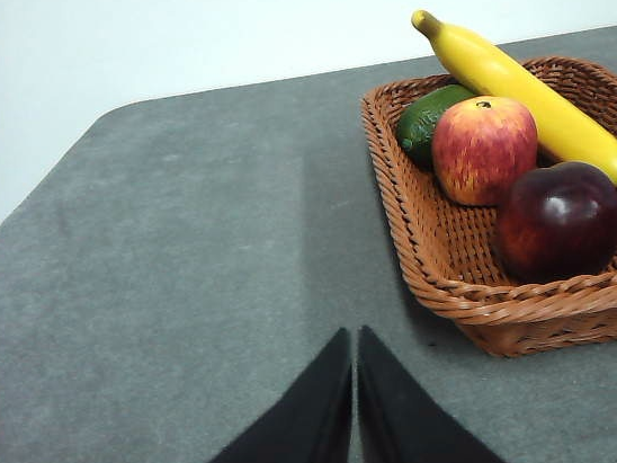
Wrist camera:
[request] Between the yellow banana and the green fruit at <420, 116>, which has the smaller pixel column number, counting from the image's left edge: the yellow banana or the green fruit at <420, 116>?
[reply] the green fruit
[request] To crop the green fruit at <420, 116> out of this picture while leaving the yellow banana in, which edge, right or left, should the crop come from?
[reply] left
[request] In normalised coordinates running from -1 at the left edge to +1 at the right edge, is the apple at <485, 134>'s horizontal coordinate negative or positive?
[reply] positive
